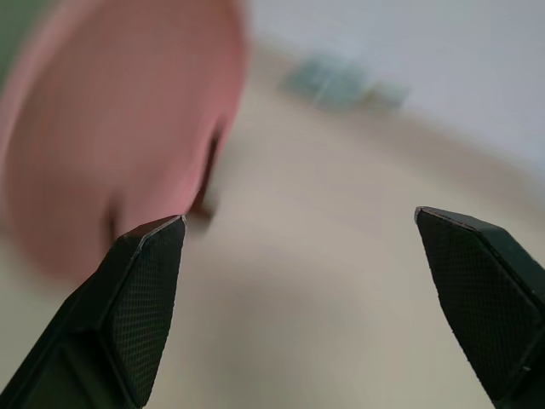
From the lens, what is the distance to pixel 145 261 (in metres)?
0.072

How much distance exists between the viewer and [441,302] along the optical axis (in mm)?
90

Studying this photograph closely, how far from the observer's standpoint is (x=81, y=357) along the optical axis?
58 mm

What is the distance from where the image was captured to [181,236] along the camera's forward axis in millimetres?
102

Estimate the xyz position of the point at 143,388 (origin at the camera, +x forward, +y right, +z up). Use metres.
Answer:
(0.071, -0.027, -0.039)

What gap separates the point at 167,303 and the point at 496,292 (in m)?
0.075

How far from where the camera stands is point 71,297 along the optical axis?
63mm

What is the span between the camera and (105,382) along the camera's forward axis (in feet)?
0.206

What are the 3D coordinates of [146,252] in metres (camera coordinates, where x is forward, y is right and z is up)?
(0.073, -0.026, -0.011)

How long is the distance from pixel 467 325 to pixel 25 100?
0.138 metres

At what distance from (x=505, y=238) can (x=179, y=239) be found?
83 millimetres

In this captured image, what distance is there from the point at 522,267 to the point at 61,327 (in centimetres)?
8.5

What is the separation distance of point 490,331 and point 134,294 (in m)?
0.074

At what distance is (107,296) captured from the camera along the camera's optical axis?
0.061 meters

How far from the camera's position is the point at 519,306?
6.1 cm

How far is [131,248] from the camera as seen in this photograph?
0.072 metres

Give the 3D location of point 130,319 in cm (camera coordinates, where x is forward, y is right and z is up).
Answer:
(6.5, -2.7, -2.2)
